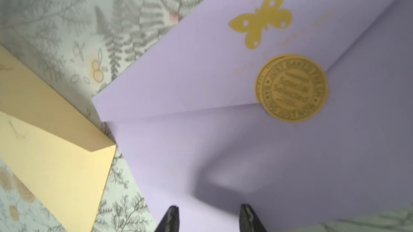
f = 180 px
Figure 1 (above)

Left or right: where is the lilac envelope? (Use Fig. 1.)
right
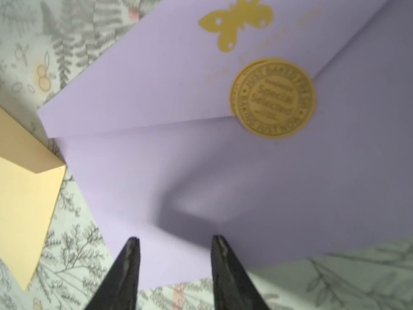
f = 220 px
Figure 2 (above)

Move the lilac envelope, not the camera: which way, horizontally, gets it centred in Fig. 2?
left
